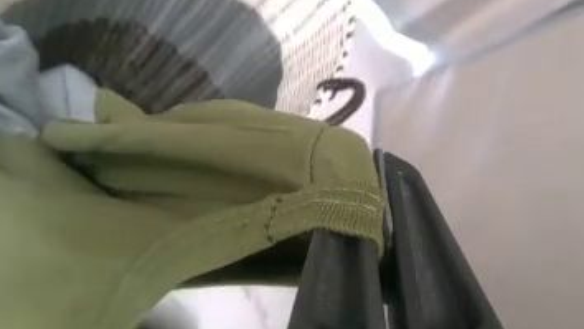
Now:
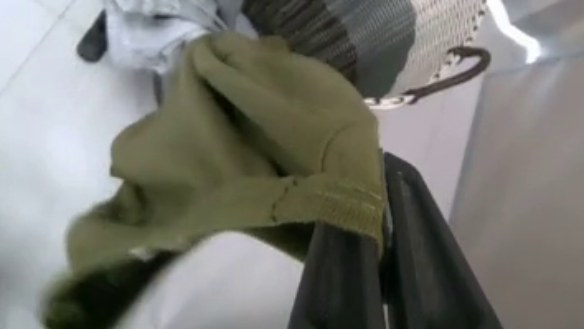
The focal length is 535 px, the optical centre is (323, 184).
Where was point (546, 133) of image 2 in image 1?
[448, 146]
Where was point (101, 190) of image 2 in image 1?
out of view
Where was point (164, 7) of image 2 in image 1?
out of view
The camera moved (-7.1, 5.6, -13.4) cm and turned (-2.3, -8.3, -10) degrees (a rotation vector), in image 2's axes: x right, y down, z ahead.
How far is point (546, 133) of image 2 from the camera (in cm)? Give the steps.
In image 1: (448, 146)
Lens distortion: small
Without the rotation = (448, 146) rotated by (2.3, 8.3, 10) degrees = (540, 153)
Shift in y = 153 - 133 = 20 px
Pixels from centre = 153 - 184 = -31 px
Depth = (focal length · move down - pixels from centre · move ahead) / shift = (535 · 5.6 - (-31) · (-13.4)) / 20 = (2996 - 415.4) / 20 = 2580.6 / 20 = 129.0 cm
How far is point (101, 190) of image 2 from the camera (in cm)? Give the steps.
In image 1: out of view, so can't triangulate
Depth ≈ 90.0 cm
